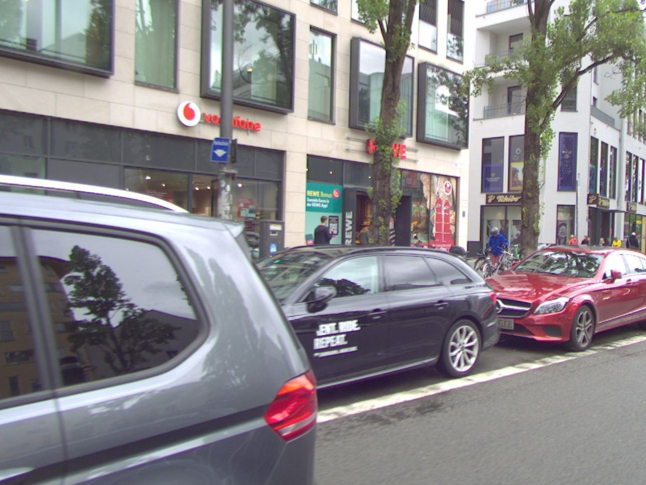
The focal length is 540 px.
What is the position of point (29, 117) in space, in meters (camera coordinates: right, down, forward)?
(-7.05, -2.91, 13.85)

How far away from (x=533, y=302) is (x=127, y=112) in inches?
475

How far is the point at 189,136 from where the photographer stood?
53.6 ft

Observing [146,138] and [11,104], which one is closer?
[11,104]

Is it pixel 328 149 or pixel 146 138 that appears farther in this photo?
pixel 328 149

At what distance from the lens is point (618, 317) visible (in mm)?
7981

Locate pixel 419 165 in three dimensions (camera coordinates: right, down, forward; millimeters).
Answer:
(4053, -3102, 22403)

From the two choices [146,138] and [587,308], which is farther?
[146,138]

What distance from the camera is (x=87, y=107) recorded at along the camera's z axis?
1448 centimetres

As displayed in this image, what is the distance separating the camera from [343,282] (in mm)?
6068

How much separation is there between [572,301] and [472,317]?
5.88 ft

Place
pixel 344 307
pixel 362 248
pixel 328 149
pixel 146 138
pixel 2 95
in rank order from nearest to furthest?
pixel 344 307
pixel 362 248
pixel 2 95
pixel 146 138
pixel 328 149

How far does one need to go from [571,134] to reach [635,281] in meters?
26.7

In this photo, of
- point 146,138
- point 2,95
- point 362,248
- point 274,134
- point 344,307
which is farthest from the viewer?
point 274,134

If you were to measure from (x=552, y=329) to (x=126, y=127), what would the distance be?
40.7 ft

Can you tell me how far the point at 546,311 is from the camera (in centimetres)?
710

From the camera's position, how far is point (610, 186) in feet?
116

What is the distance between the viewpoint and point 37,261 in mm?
1427

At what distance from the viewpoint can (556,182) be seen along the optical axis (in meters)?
32.0

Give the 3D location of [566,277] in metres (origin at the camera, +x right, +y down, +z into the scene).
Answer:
(3.57, 0.50, 7.66)

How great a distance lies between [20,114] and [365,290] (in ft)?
37.9

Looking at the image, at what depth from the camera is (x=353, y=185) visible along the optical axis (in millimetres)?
20251

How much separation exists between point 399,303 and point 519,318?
111 inches
